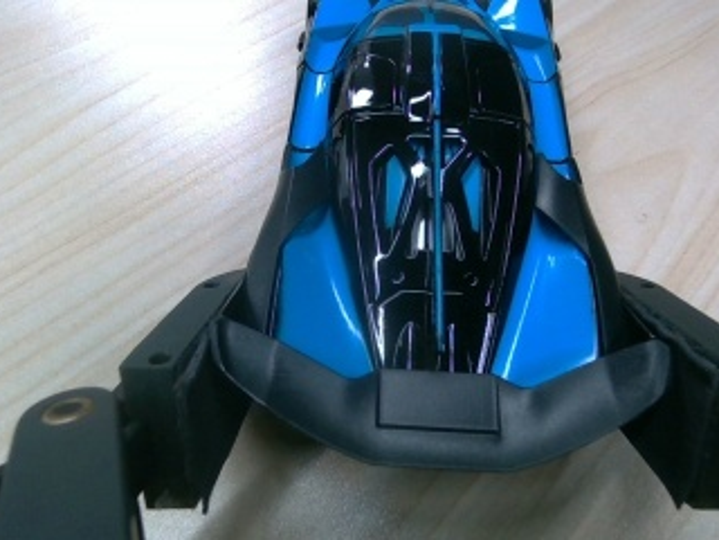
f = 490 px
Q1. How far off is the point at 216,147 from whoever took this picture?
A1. The distance between the lens and the point at 216,147 is 13.9 centimetres.

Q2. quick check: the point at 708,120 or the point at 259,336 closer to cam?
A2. Out of the point at 708,120 and the point at 259,336, closest to the camera is the point at 259,336.

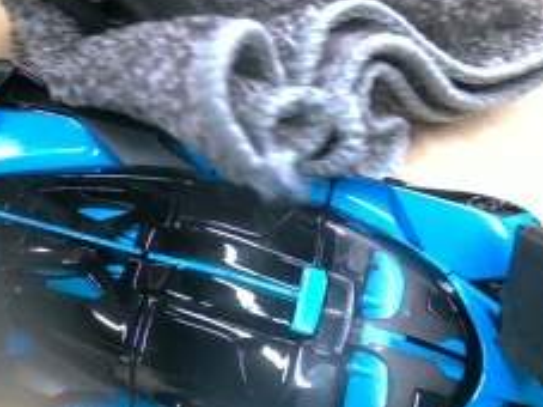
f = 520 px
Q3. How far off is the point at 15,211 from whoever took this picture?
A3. The distance between the lens and the point at 15,211 is 9.7 centimetres.

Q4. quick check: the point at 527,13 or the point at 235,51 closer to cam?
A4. Out of the point at 527,13 and the point at 235,51, closest to the camera is the point at 235,51.

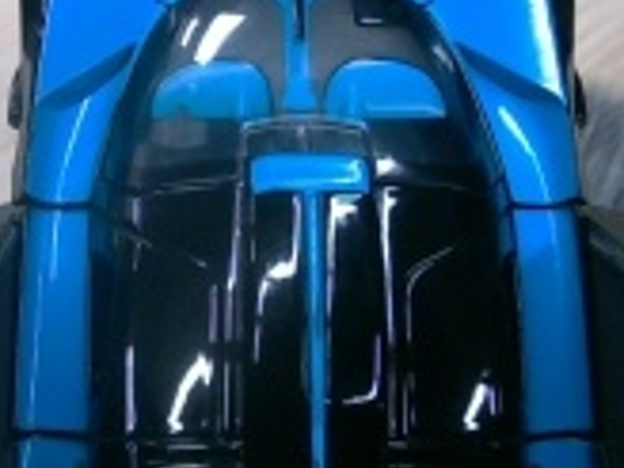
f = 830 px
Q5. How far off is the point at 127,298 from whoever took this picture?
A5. The distance between the lens and the point at 127,298 is 8.2 centimetres.

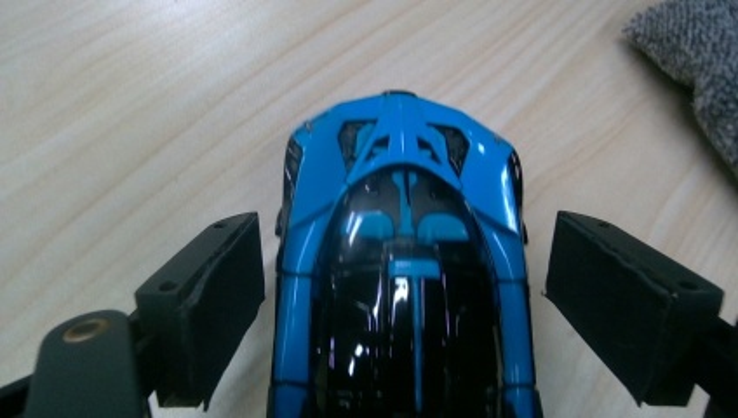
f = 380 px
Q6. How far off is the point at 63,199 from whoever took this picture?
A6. The distance between the lens and the point at 63,199 is 11.9 centimetres.

